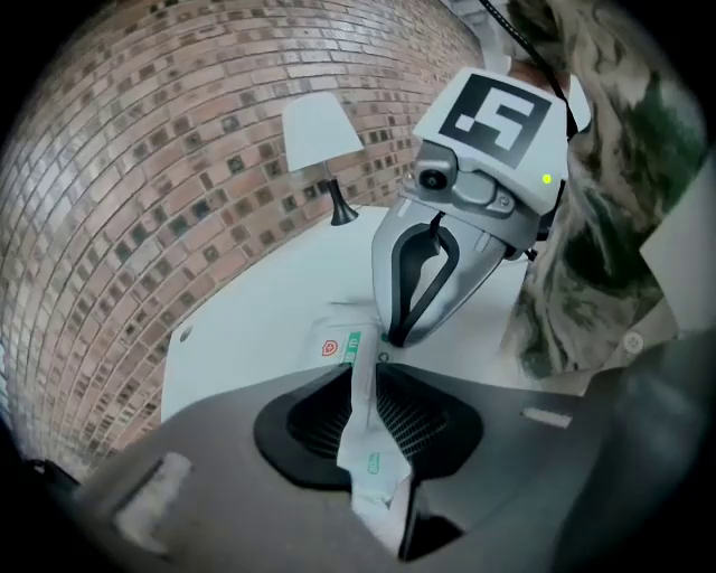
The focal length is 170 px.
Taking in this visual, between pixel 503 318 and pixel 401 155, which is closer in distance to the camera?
pixel 503 318

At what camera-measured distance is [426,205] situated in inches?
4.39

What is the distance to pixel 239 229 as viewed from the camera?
41.8 cm

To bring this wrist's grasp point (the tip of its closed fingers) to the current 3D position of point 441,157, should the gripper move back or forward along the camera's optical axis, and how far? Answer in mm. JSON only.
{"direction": "back", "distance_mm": 29}

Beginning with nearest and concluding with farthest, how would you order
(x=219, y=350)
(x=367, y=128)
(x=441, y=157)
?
(x=441, y=157) < (x=219, y=350) < (x=367, y=128)

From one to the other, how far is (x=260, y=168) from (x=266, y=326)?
1.420 feet

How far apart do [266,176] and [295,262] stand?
279 millimetres

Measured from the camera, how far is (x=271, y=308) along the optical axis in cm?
30.6

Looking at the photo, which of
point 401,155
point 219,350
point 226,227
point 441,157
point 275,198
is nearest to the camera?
point 441,157

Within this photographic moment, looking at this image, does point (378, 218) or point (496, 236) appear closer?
point (496, 236)

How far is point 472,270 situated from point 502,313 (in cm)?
14.8

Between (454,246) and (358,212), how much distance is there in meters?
0.490

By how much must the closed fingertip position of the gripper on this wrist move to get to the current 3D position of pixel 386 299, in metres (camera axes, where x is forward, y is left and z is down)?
(0.016, -0.013, -0.042)

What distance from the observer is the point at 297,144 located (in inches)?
12.47

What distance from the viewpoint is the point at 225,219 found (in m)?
0.380

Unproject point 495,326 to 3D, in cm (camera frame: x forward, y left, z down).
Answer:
(17.5, -17.0, 5.2)

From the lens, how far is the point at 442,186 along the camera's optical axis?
0.302 ft

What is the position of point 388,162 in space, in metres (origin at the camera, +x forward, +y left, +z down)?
(0.653, -0.131, -0.543)

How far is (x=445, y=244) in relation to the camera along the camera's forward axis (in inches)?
4.43

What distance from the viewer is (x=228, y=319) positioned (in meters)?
0.319

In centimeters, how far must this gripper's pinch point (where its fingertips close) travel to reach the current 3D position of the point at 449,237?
10.2

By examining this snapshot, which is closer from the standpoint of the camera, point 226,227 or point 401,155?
point 226,227

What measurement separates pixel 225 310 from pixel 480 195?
1.621 ft

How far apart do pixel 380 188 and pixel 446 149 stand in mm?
695

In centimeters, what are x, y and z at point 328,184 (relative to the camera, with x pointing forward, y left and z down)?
(44.5, 9.0, -29.2)

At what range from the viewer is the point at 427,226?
113 mm

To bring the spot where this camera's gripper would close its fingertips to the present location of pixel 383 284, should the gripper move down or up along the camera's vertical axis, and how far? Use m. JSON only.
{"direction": "up", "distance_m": 0.053}
